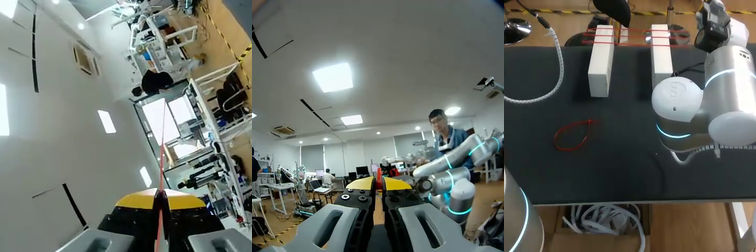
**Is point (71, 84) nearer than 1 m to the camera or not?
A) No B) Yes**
A

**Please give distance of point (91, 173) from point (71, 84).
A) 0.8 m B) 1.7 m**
B

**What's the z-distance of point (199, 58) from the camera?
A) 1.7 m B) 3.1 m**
B

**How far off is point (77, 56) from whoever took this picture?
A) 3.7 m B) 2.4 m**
A

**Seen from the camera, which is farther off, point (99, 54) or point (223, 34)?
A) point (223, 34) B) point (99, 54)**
B

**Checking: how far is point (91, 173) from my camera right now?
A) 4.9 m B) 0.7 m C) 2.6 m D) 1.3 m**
C

